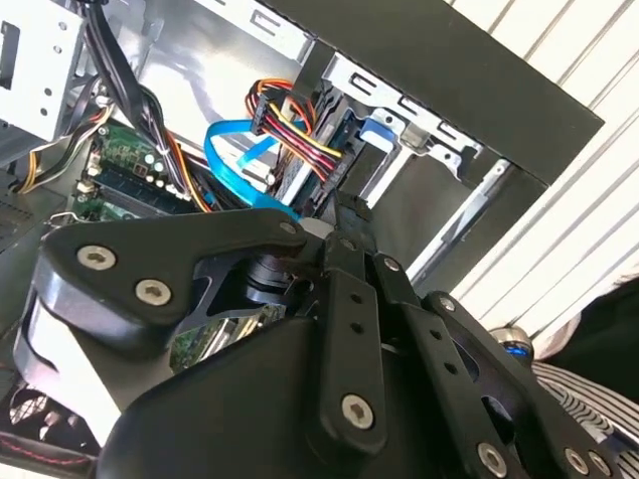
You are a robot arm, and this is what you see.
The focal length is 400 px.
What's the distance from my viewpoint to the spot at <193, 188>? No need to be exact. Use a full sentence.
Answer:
The picture puts the spot at <193, 188> at a depth of 0.30 m.
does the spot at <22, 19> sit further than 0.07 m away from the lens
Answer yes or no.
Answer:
Yes
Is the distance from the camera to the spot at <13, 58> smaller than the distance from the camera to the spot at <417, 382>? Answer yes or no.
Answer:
No
